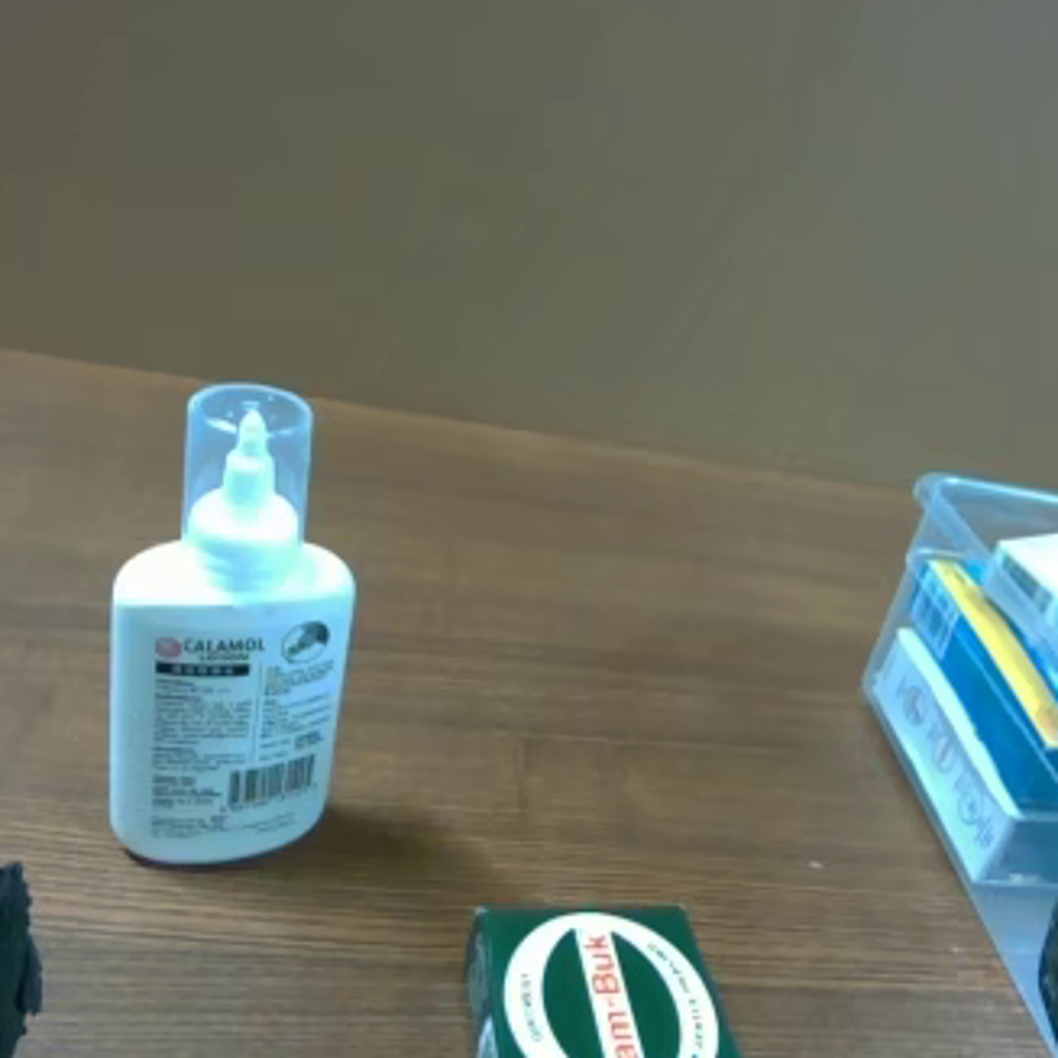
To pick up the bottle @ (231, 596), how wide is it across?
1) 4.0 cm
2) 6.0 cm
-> 2
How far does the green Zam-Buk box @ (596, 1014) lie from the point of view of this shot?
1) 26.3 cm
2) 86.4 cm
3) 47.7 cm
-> 1
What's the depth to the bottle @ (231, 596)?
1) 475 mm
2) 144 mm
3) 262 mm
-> 3
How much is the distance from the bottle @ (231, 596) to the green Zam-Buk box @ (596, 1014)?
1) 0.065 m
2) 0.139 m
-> 2
